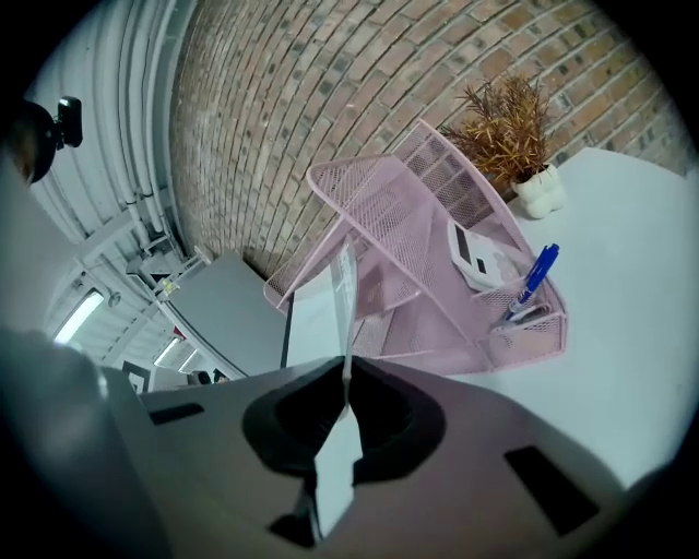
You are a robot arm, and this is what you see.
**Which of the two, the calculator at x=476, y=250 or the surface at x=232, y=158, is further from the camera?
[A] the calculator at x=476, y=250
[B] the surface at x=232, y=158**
B

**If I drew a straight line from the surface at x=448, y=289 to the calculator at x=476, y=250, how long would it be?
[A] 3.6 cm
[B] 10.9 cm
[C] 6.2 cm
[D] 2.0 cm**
B

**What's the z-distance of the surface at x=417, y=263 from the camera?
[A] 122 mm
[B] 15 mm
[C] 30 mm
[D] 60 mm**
A

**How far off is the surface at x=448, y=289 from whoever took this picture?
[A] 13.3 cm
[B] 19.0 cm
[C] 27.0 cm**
A

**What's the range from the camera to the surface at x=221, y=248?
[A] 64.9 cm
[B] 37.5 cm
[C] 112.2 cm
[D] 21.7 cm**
C

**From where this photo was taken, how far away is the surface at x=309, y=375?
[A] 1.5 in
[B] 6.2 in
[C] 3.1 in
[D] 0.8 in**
C

